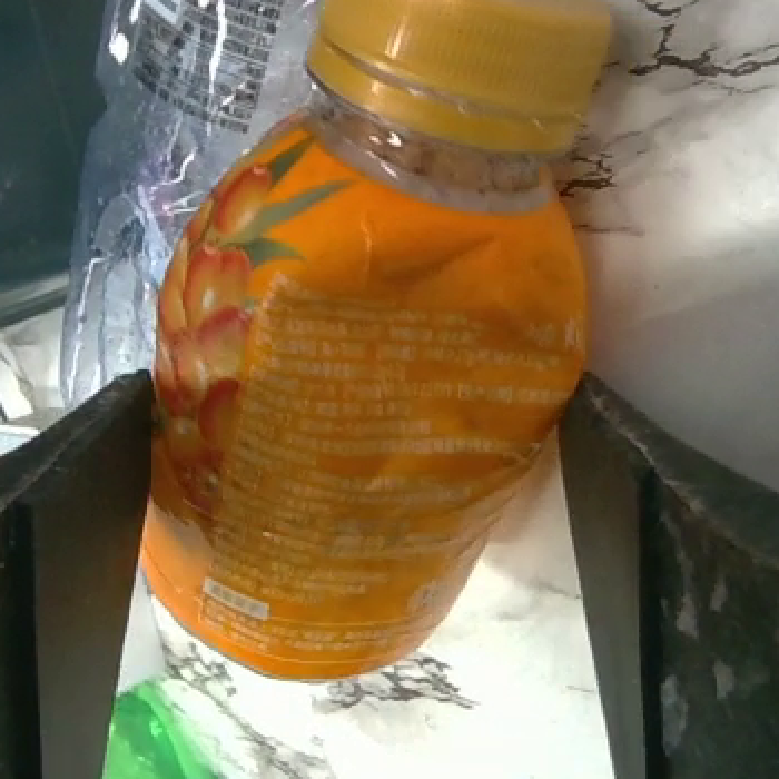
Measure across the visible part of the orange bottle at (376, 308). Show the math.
Actual span ~ 5.8 cm
Edges: (196, 215), (562, 404)
Apparent span = sqrt((562 - 196)**2 + (404 - 215)**2) = 412 px
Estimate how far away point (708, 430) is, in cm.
13.7
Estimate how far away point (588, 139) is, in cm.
14.2
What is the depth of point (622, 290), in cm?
14.3
